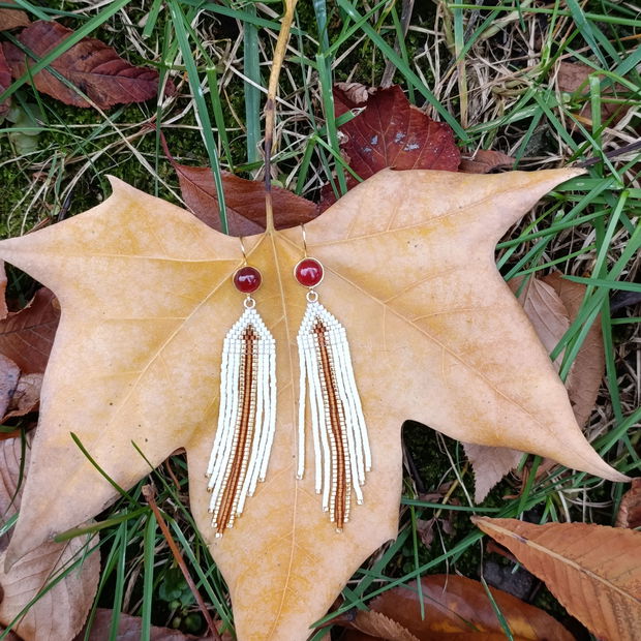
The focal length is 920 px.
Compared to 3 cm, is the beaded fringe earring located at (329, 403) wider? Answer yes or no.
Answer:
no
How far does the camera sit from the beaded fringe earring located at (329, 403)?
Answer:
24.6 cm
